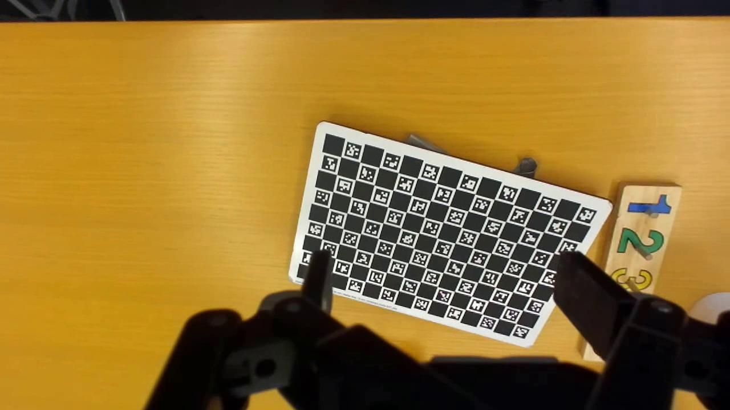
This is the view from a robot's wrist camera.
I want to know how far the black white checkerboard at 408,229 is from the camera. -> Somewhere near 17.7 inches.
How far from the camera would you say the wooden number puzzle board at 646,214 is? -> It's 16.3 inches away.
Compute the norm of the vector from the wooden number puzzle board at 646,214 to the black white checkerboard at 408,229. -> Best guess: 9.3 inches.
